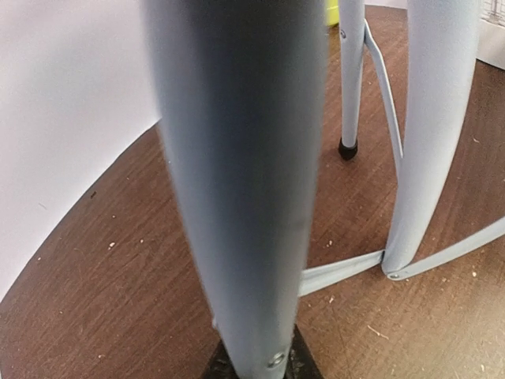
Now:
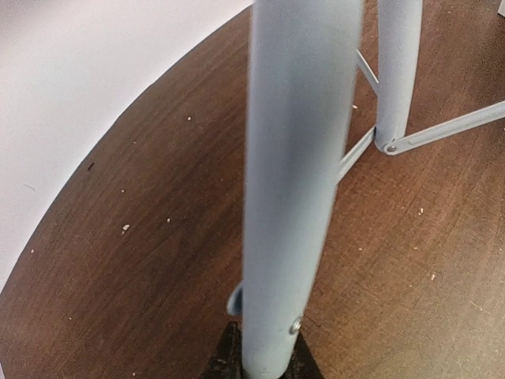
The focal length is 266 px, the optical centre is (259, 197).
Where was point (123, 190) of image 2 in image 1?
[114, 216]
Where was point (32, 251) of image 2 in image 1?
[39, 258]
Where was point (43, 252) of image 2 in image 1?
[48, 260]
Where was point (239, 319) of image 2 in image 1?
[176, 318]
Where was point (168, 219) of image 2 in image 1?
[141, 240]
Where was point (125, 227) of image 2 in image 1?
[111, 244]
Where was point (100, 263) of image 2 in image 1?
[90, 270]
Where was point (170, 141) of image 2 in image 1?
[152, 180]
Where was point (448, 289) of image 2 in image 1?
[344, 311]
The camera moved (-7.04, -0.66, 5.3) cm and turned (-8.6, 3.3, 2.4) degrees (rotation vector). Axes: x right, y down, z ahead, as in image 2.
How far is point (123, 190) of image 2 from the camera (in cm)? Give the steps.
Match in image 1: (114, 216)
Lens distortion: too large to triangulate
Depth by eye ≈ 27.2 cm
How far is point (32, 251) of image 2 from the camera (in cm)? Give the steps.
Match in image 1: (39, 258)
Lens distortion: too large to triangulate
Depth by eye ≈ 29.4 cm
